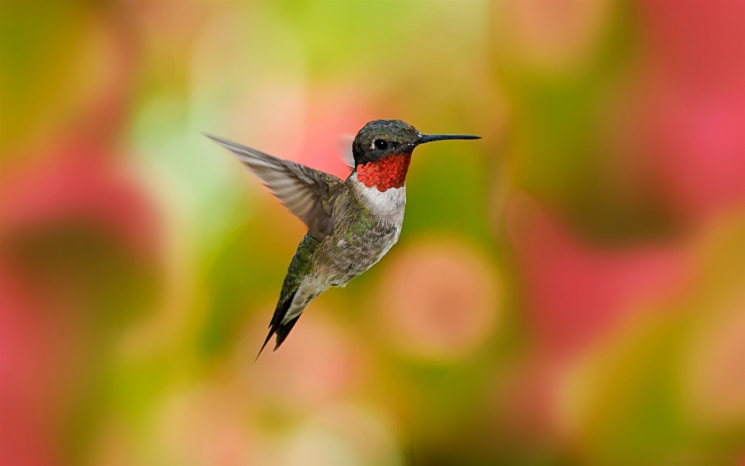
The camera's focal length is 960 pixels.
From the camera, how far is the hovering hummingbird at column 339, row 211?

Approx. 9.9 inches

